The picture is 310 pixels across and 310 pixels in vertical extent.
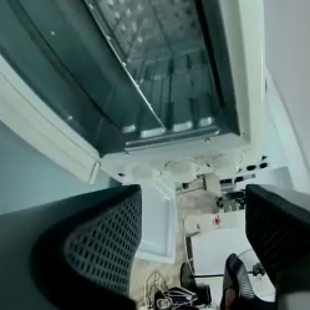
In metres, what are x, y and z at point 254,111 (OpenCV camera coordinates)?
(0.099, -0.040, 0.167)

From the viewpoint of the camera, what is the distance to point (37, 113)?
206mm

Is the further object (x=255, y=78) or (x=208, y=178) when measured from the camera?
(x=208, y=178)

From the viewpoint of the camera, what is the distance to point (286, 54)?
281.3 cm

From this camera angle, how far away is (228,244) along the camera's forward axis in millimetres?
2832

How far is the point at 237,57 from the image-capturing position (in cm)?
11.8

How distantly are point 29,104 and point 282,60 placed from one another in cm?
413.1

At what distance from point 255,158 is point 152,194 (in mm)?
343

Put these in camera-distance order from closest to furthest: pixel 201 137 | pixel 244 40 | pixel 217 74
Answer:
1. pixel 244 40
2. pixel 217 74
3. pixel 201 137

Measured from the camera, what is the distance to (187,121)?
266mm

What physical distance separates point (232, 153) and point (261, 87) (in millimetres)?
120

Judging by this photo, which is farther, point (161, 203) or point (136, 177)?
point (161, 203)

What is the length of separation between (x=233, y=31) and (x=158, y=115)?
201 mm

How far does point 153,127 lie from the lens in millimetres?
287

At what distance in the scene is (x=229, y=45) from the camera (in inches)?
4.37

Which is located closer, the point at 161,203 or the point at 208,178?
the point at 161,203

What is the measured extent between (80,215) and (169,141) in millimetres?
209

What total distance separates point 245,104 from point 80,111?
23.3 centimetres

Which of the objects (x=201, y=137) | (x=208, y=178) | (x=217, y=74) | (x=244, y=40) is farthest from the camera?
(x=208, y=178)

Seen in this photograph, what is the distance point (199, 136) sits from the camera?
249 mm

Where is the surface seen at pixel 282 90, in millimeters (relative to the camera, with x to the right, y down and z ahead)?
(2294, -1065, 2773)

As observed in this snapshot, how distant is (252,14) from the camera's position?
0.08 meters

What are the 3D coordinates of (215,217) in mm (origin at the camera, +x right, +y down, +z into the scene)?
(976, 1079, 3137)
